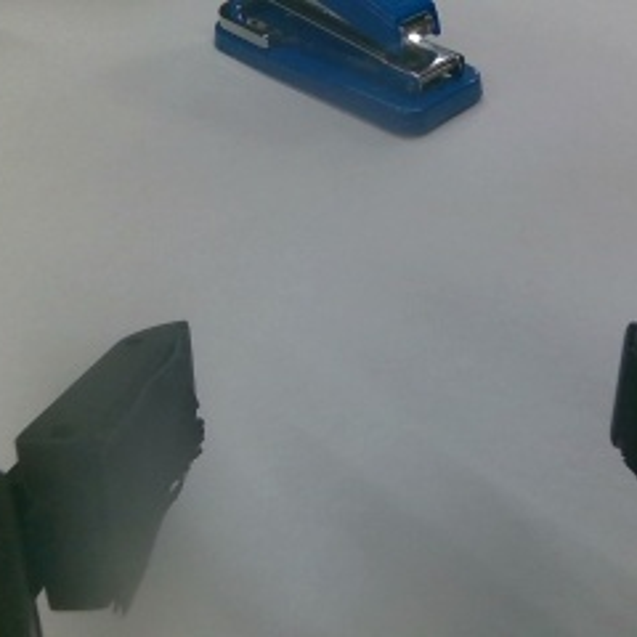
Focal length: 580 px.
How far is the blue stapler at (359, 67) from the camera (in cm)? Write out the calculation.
True size ≈ 9.5 cm
Edge pixels: (256, 67), (471, 67)
Apparent size = 471 − 256 = 215 px
Depth = focal length × true size ÷ apparent size = 580 × 9.5 ÷ 215 = 25.6 cm
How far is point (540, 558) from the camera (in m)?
0.122
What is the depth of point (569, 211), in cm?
19.2
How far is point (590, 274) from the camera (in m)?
0.174
